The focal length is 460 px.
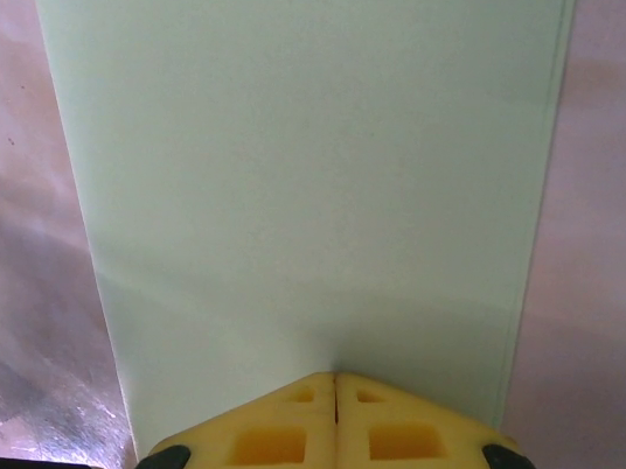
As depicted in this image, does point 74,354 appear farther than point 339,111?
Yes

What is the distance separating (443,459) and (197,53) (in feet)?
0.252

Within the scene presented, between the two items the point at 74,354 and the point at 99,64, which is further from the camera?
the point at 74,354

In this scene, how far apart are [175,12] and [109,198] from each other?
0.048 m

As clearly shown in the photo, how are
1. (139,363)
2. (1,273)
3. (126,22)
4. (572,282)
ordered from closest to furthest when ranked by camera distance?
(572,282) < (126,22) < (139,363) < (1,273)

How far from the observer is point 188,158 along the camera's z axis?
0.305 feet

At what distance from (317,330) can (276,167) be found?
0.108ft

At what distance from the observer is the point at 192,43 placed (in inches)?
3.27

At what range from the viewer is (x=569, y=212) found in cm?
6.1

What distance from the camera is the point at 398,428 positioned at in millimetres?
71

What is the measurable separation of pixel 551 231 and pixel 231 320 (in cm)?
6.8

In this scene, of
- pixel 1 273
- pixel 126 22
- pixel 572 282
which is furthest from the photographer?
pixel 1 273

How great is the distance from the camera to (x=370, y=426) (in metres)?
0.070

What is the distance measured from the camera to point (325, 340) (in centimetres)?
9.1

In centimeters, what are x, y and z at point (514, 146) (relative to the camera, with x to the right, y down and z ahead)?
(2.8, -1.2, 6.2)

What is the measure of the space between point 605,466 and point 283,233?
0.215 ft

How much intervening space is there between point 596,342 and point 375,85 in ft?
0.164

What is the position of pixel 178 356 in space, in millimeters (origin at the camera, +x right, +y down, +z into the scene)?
(-34, 31, 117)

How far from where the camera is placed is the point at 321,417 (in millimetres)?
72

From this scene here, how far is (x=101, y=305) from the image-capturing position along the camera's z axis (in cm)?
12.7

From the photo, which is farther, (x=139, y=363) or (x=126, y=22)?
(x=139, y=363)

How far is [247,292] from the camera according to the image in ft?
0.320

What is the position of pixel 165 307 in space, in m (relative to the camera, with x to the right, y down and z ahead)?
(-0.036, 0.018, 0.113)
